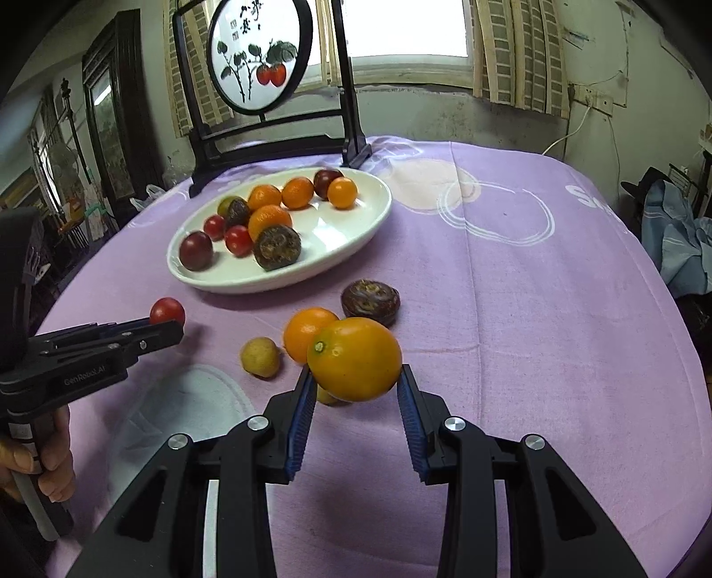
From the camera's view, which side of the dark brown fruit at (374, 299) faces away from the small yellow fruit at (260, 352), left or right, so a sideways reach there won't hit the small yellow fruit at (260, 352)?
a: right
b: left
a
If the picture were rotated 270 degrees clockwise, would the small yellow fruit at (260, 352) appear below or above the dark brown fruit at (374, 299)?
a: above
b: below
b
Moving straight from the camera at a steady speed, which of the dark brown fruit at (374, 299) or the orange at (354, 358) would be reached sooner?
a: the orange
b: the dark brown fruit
a
